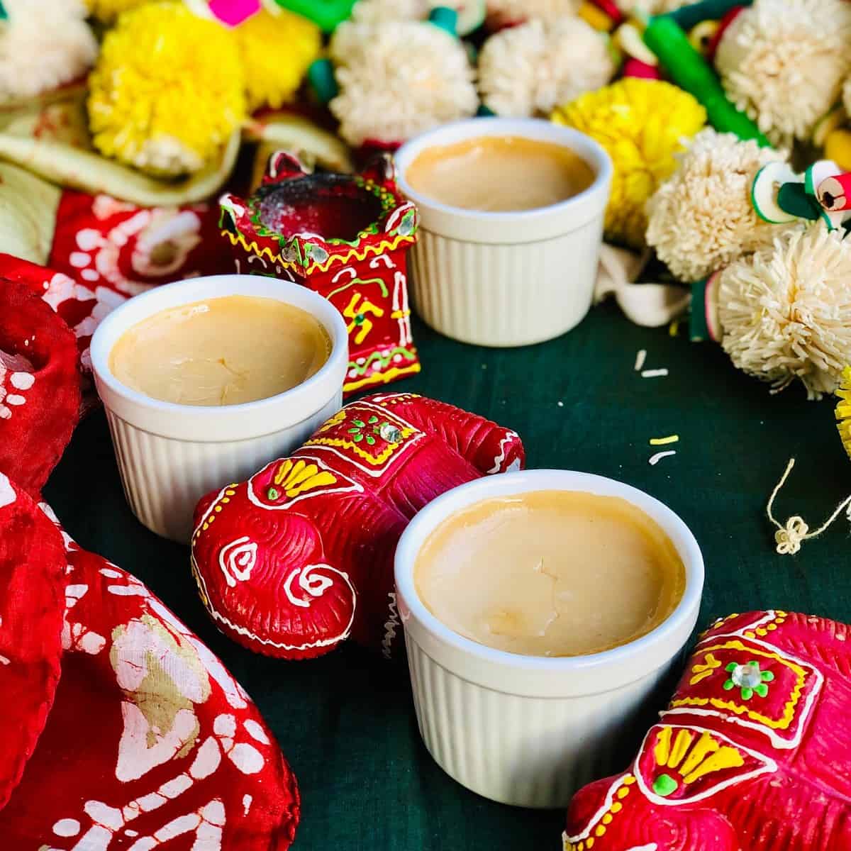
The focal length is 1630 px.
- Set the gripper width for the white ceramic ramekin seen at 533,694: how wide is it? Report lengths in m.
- Approximately 0.082 meters.
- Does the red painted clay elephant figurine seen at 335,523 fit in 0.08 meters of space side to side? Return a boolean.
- True
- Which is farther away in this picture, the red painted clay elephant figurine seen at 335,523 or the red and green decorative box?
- The red and green decorative box.
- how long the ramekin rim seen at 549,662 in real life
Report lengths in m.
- Approximately 0.075 meters.
